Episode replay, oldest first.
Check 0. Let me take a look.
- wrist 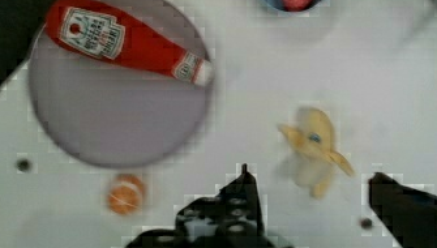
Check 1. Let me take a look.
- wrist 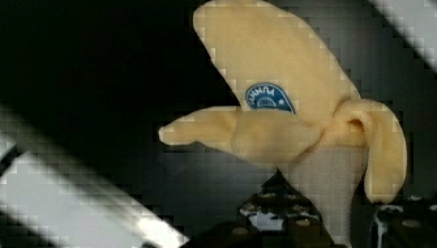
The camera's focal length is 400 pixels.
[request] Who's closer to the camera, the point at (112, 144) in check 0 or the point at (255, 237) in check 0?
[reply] The point at (255, 237) in check 0.
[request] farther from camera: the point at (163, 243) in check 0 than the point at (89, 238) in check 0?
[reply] No.
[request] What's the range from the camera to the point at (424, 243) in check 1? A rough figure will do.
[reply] Approx. 105 millimetres.
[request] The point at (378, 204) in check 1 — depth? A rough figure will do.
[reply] Approx. 137 millimetres.
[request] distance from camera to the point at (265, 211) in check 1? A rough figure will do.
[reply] Approx. 122 millimetres.
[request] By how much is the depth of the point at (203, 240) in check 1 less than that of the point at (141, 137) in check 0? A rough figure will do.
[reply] 470 millimetres.
